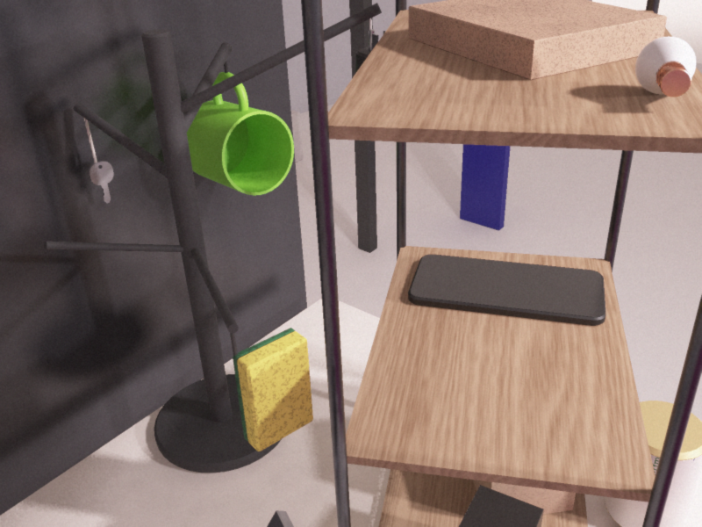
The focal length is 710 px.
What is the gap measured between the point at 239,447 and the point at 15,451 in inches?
9.52

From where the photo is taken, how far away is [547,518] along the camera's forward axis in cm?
67.1

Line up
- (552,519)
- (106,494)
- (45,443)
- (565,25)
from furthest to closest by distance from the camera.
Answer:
(45,443) > (106,494) > (552,519) > (565,25)

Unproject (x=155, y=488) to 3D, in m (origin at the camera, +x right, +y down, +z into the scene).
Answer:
(-0.202, 0.233, 0.729)

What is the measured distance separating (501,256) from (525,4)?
258mm

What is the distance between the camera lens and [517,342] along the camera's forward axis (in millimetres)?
547

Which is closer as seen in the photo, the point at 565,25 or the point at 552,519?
the point at 565,25

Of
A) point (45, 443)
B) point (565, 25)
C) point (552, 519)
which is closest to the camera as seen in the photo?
point (565, 25)

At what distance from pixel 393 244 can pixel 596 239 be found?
2.436ft

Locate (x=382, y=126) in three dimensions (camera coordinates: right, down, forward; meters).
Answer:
(0.015, -0.065, 0.336)

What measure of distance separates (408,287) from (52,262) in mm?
374

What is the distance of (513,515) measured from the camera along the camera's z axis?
0.59 m

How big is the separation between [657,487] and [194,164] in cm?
56.0

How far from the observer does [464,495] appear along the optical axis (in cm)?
69.8

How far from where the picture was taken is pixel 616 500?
659mm

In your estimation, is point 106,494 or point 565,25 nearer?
point 565,25

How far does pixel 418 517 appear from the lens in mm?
677

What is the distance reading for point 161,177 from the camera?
0.80 m

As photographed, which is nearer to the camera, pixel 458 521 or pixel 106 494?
pixel 458 521

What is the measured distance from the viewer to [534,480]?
1.412ft

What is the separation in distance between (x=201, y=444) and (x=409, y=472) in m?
0.23

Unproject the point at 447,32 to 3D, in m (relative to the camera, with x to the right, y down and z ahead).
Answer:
(0.061, -0.146, 0.447)

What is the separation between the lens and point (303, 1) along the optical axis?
310 millimetres
